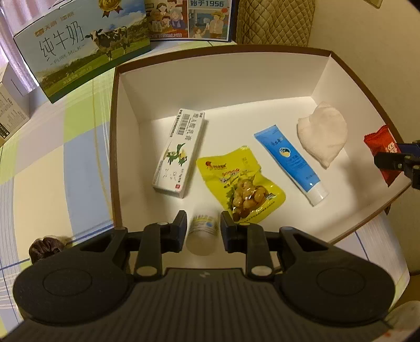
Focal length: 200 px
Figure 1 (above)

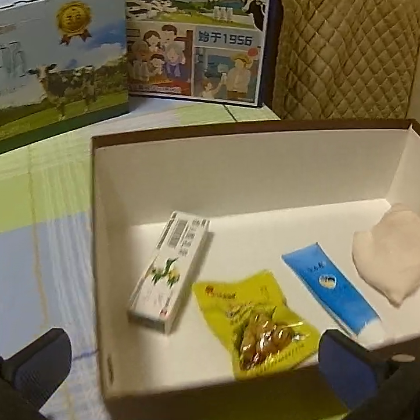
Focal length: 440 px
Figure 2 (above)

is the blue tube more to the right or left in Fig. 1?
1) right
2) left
1
